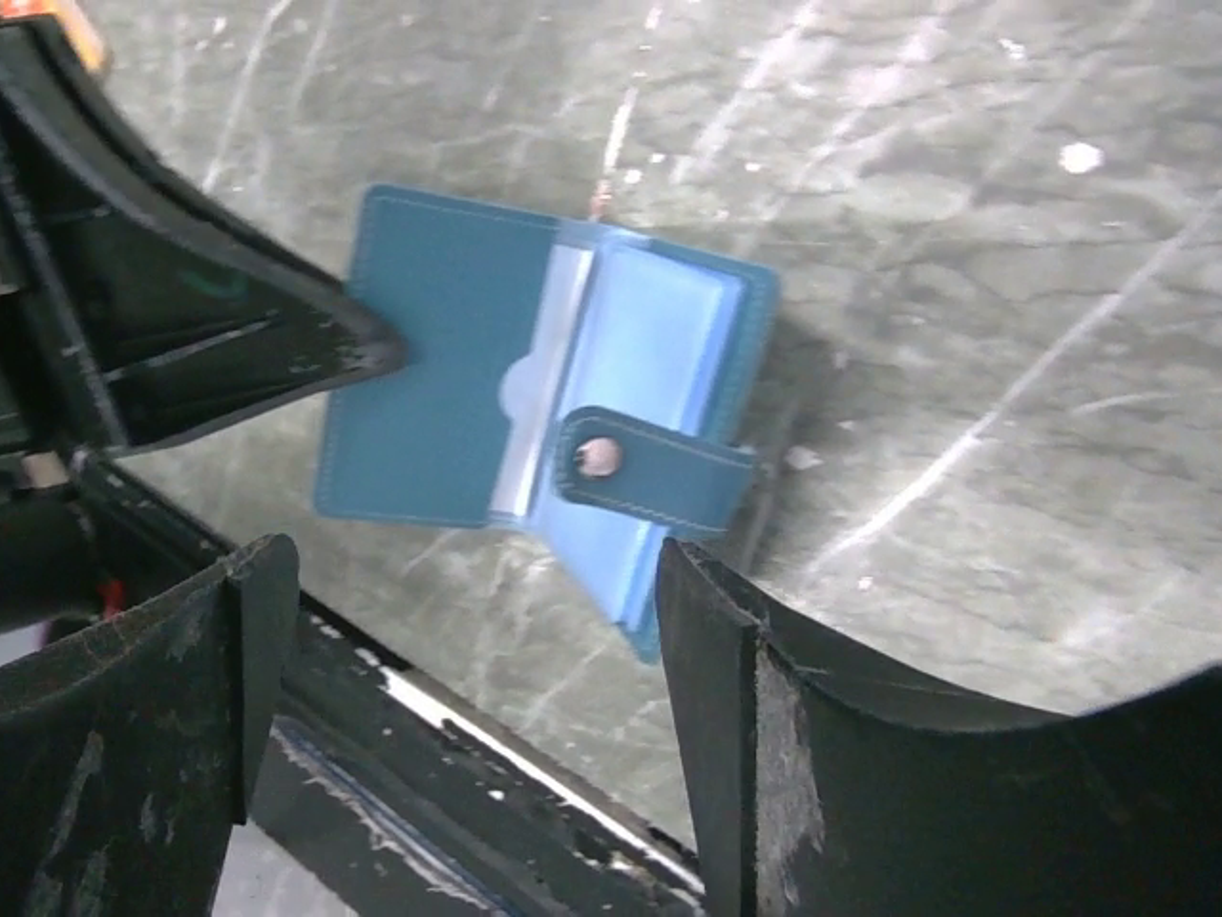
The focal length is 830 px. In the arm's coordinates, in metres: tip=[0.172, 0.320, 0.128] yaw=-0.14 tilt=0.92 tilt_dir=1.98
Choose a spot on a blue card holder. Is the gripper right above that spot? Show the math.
Blue card holder: at (585, 329)
Spot straight below the gripper: (714, 476)
Offset right in the picture ≈ -0.035 m
Offset up in the picture ≈ 0.042 m
Picture right, in the arm's axes = (cos(yaw), sin(yaw)) = (cos(-0.14), sin(-0.14)) = (0.990, -0.140)
Picture up, in the arm's axes = (-sin(yaw), cos(yaw)) = (0.140, 0.990)
Move = offset right × picture right + offset up × picture up = -0.035 × (0.990, -0.140) + 0.042 × (0.140, 0.990) = (-0.029, 0.046) m
New position = tip + move = (0.172, 0.320) + (-0.029, 0.046) = (0.143, 0.366) m
Distance to move = √((-0.029)² + 0.046²) = 0.054 m
Lined up (within 0.02 m)? 0.054 ≥ 0.02, so no
